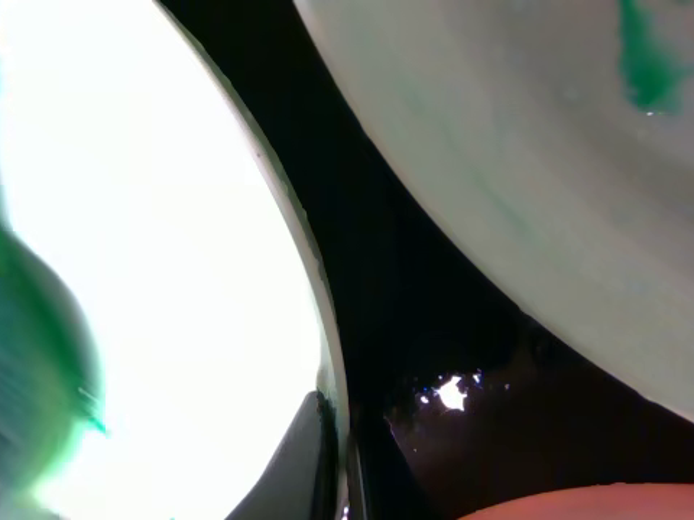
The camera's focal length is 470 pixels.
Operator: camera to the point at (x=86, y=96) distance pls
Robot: approximately 3.0 in
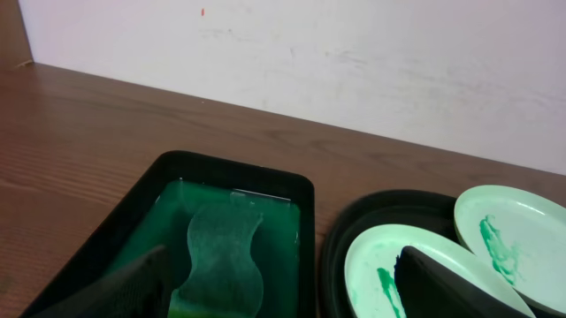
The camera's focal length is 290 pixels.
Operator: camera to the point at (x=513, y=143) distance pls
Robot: approximately 24.0 in
